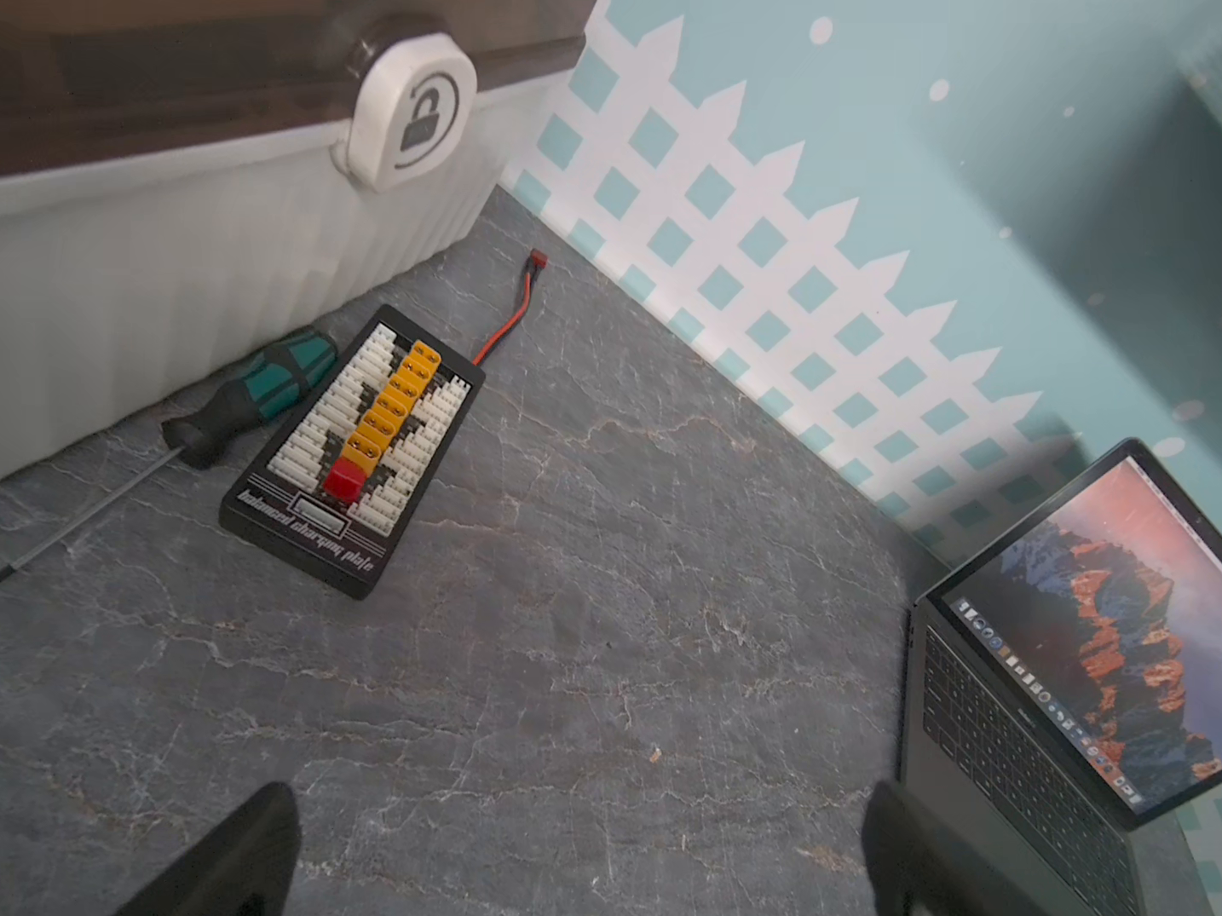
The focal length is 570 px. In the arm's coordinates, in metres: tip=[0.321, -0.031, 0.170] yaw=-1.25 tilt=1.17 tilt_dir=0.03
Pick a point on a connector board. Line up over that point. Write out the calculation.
Connector board: pixel (376, 423)
Going straight down, the gripper lands at: (328, 870)
Error right in the image ≈ -0.023 m (as if seen from straight overhead; perspective puts the point's pixel right of the landing spot)
Error up in the image ≈ 0.167 m
Image right, in the arm's axes = (cos(yaw), sin(yaw)) = (cos(-1.25), sin(-1.25)) = (0.315, -0.949)
Image up, in the arm's axes = (-sin(yaw), cos(yaw)) = (0.949, 0.315)
Move = error right × image right + error up × image up = -0.023 × (0.315, -0.949) + 0.167 × (0.949, 0.315) = (0.151, 0.074) m
Target = tip + move = (0.321, -0.031) + (0.151, 0.074) = (0.472, 0.043) m
Distance to move = √(0.151² + 0.074²) = 0.168 m
Lined up before moving (within 0.02 m)? 0.168 ≥ 0.02, so no
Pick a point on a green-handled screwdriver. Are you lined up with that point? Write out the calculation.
Green-handled screwdriver: pixel (291, 366)
Going straight down, the gripper lands at: (328, 870)
Error right in the image ≈ -0.064 m
Error up in the image ≈ 0.178 m
Image right, in the arm's axes = (cos(yaw), sin(yaw)) = (cos(-1.25), sin(-1.25)) = (0.315, -0.949)
Image up, in the arm's axes = (-sin(yaw), cos(yaw)) = (0.949, 0.315)
Move = error right × image right + error up × image up = -0.064 × (0.315, -0.949) + 0.178 × (0.949, 0.315) = (0.149, 0.117) m
Target = tip + move = (0.321, -0.031) + (0.149, 0.117) = (0.470, 0.086) m
Distance to move = √(0.149² + 0.117²) = 0.189 m
Lined up (within 0.02 m)? 0.189 ≥ 0.02, so no
